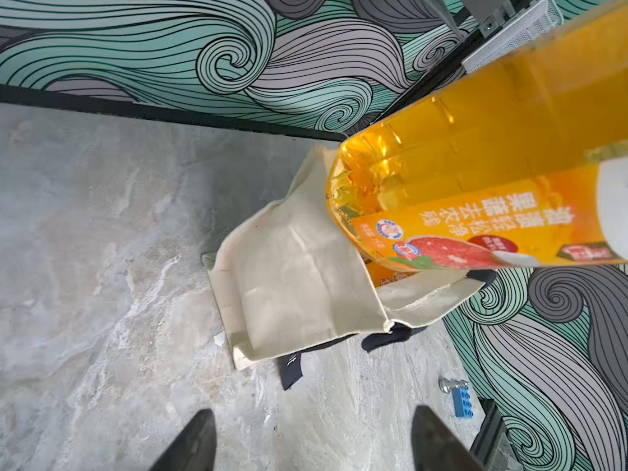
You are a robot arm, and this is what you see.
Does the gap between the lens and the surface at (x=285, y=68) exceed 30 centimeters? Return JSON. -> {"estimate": true}
